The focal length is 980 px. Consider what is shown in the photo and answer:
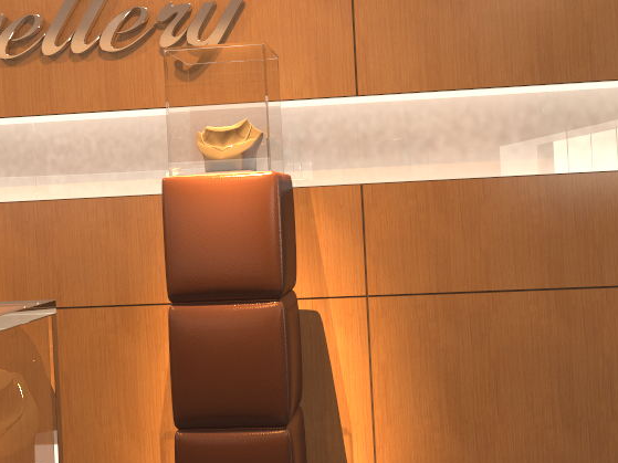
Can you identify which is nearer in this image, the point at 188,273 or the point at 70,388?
the point at 188,273

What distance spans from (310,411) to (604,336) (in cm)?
137

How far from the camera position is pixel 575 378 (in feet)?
14.5

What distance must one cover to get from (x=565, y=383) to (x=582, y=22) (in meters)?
1.62

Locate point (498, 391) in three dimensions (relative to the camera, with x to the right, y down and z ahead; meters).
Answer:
(0.85, 0.72, 4.46)

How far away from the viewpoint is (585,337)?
14.5 feet

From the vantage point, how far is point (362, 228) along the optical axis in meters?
4.49

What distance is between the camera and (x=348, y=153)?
4494 millimetres

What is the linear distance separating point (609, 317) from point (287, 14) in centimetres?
200

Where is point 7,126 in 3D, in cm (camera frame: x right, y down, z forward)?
(-144, -50, 465)

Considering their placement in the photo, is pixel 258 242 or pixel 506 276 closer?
pixel 258 242

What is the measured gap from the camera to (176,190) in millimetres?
3747

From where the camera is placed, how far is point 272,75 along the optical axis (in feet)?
12.8

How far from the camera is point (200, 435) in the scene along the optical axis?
378 centimetres

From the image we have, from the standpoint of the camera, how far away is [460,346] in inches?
176

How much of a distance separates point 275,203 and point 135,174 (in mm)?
1127

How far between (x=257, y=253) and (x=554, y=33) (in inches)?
68.9

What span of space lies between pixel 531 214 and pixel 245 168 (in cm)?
142

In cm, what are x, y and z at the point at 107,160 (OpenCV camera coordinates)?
(-95, -33, 461)

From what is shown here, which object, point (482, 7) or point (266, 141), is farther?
point (482, 7)

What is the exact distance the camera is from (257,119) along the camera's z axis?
3.75 metres
